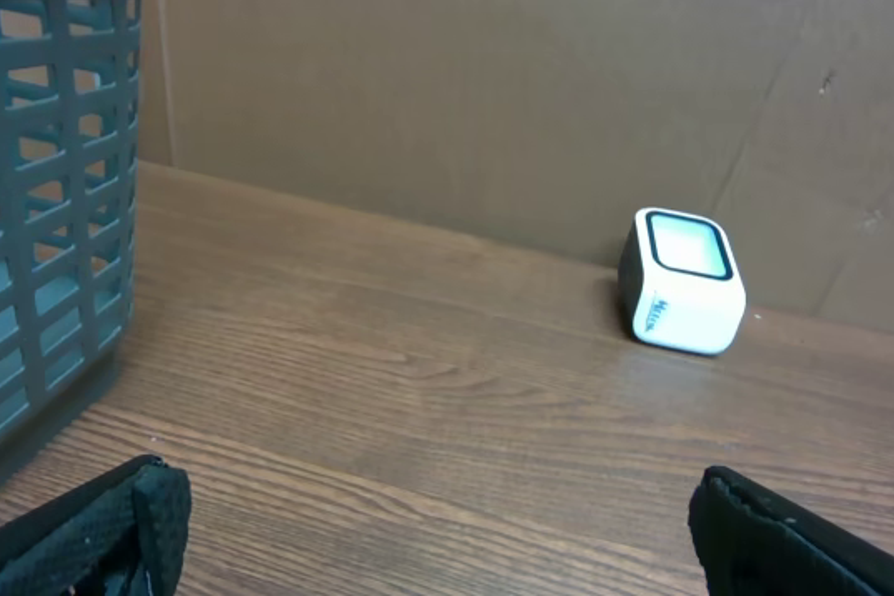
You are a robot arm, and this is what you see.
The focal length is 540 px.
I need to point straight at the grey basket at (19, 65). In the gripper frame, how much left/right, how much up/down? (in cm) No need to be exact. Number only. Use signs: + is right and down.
(-14, -6)
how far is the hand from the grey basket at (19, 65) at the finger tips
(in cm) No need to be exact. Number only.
21
